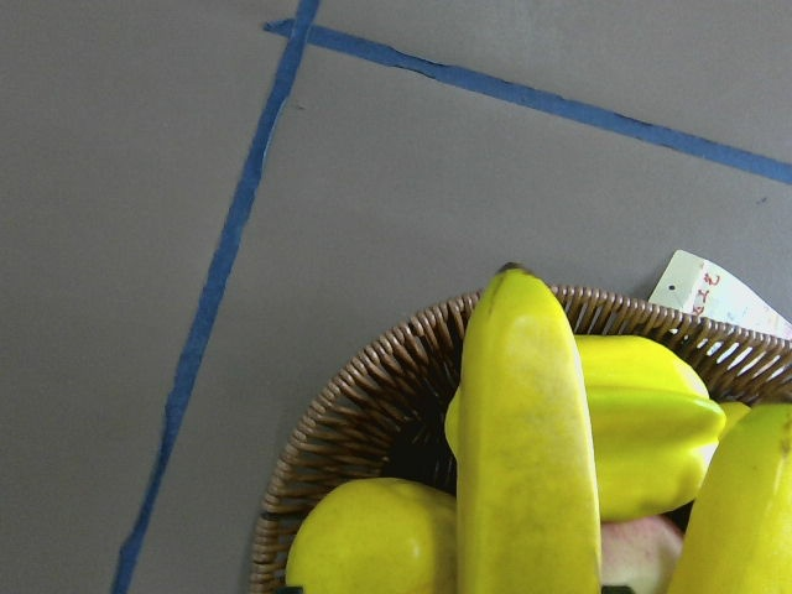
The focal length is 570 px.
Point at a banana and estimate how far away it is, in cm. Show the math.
Location: (526, 482)
Edges: (458, 429), (589, 429)
Apparent size = 589 - 458 = 131 px
Actual size: about 3.8 cm
Distance from the camera = focal length * actual size / apparent size = 570 * 3.8 / 131 = 16.5 cm
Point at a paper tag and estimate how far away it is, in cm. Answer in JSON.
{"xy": [694, 285], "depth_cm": 27.1}
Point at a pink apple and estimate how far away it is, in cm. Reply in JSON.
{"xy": [641, 547], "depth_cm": 19.4}
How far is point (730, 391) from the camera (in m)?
0.252
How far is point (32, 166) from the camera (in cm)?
27.1
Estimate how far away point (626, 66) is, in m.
0.286
